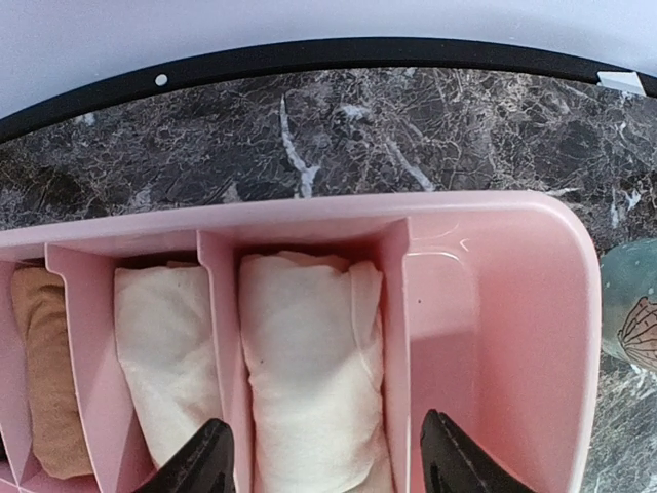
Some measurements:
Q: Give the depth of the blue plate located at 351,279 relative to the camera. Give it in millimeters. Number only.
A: no blue plate visible
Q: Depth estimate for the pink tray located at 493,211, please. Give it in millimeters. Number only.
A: 96
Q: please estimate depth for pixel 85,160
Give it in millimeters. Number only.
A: 179
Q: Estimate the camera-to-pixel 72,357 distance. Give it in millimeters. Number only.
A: 102
